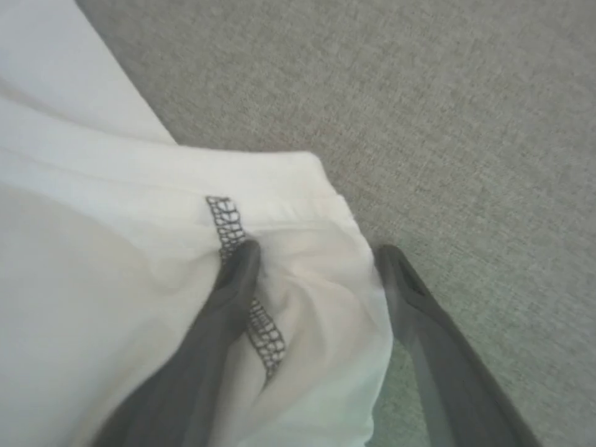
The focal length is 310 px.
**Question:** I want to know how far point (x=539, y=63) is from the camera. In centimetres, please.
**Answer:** approx. 9.4 cm

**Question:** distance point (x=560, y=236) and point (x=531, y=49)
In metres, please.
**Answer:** approx. 0.061 m

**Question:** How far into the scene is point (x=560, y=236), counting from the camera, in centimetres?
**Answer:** approx. 9.5 cm

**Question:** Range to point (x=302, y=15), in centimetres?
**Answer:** approx. 9.7 cm

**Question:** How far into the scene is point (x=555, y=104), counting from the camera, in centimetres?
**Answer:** approx. 9.4 cm

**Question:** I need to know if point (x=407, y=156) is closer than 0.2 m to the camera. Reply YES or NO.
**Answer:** YES

